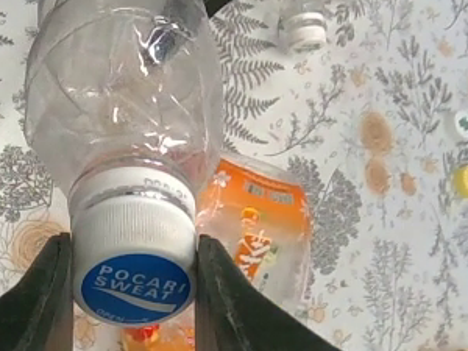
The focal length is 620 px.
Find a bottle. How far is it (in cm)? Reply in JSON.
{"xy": [122, 127], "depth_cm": 15.9}
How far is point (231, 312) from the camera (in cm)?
9.6
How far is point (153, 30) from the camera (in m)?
0.172
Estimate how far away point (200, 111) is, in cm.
17.1
